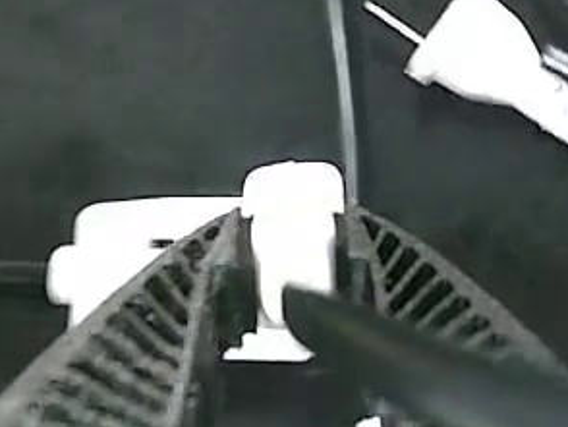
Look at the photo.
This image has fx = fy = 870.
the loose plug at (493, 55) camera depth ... 173 mm.
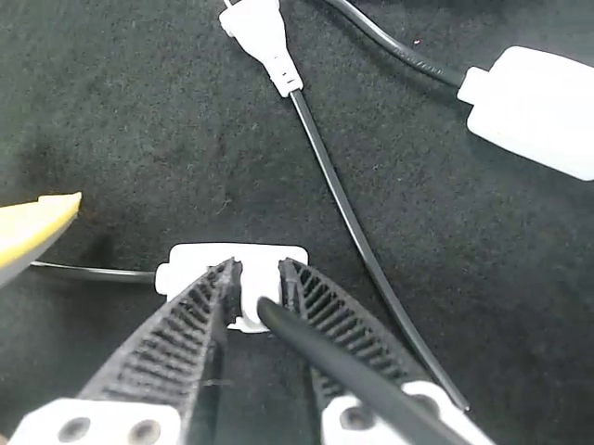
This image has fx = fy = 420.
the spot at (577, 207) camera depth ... 151 mm.
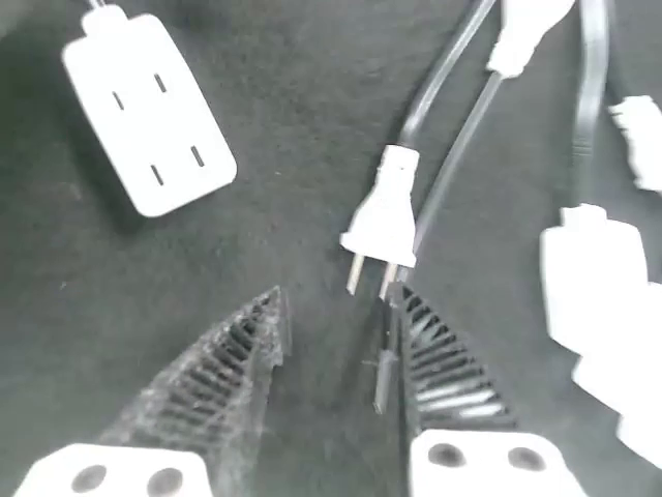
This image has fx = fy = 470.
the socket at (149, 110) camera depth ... 136 mm.
